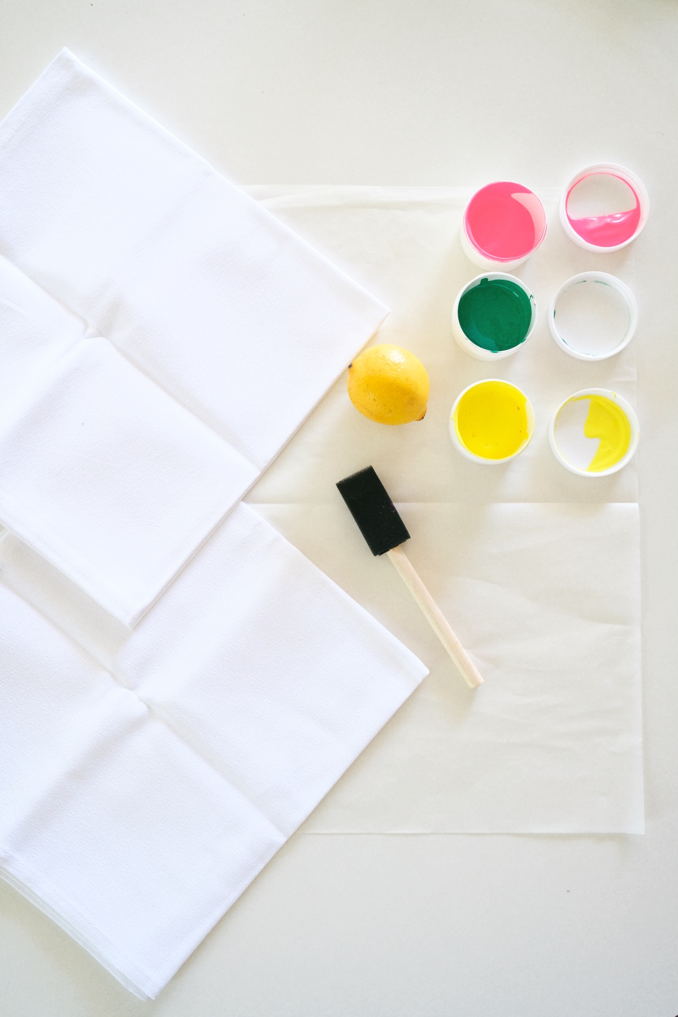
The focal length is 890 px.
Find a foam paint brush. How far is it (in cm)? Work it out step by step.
Location: (391, 543)
Opposite edges: (353, 474), (477, 686)
Size in the image = √((477 - 353)² + (686 - 474)²) = 246 px
Actual size ≈ 16.2 cm
Depth = focal length × actual size / size in the image = 890 × 16.2 / 246 = 58.6 cm
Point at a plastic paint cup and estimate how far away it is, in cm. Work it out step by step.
Location: (594, 432)
Opposite edges: (554, 455), (633, 410)
Size in the image = √((633 - 554)² + (455 - 410)²) = 91 px
Actual size ≈ 6.2 cm
Depth = focal length × actual size / size in the image = 890 × 6.2 / 91 = 60.6 cm
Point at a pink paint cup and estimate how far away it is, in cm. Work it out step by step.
Location: (502, 226)
Opposite edges: (479, 266), (526, 187)
Size in the image = √((526 - 479)² + (266 - 187)²) = 92 px
Actual size ≈ 6.3 cm
Depth = focal length × actual size / size in the image = 890 × 6.3 / 92 = 60.9 cm
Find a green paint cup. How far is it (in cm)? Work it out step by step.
Location: (493, 315)
Opposite edges: (470, 355), (516, 279)
Size in the image = √((516 - 470)² + (355 - 279)²) = 89 px
Actual size ≈ 6.0 cm
Depth = focal length × actual size / size in the image = 890 × 6.0 / 89 = 60.0 cm
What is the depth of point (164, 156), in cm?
60.8
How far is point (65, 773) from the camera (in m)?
0.59
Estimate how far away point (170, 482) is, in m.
0.60
